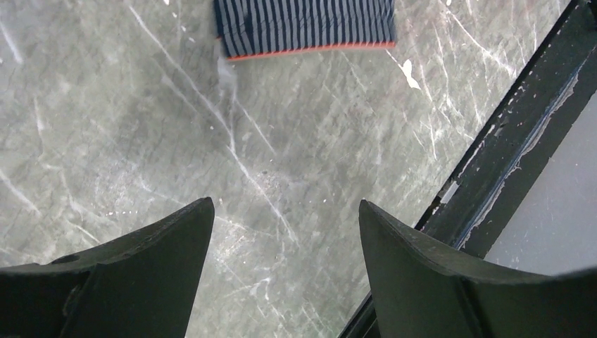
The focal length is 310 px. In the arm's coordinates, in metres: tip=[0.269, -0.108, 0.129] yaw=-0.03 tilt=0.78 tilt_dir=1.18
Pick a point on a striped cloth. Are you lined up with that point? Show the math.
Striped cloth: at (266, 27)
Going straight down, the gripper lands at: (243, 168)
Gap right in the image ≈ 0.019 m
Gap up in the image ≈ 0.115 m
Image right, in the arm's axes = (cos(yaw), sin(yaw)) = (cos(-0.03), sin(-0.03)) = (1.000, -0.030)
Image up, in the arm's axes = (-sin(yaw), cos(yaw)) = (0.030, 1.000)
Move = gap right × image right + gap up × image up = 0.019 × (1.000, -0.030) + 0.115 × (0.030, 1.000) = (0.022, 0.114) m
Goal = tip + move = (0.269, -0.108) + (0.022, 0.114) = (0.291, 0.006) m
Length of the move = √(0.022² + 0.114²) = 0.116 m
Lined up (within 0.02 m)? 0.116 ≥ 0.02, so no
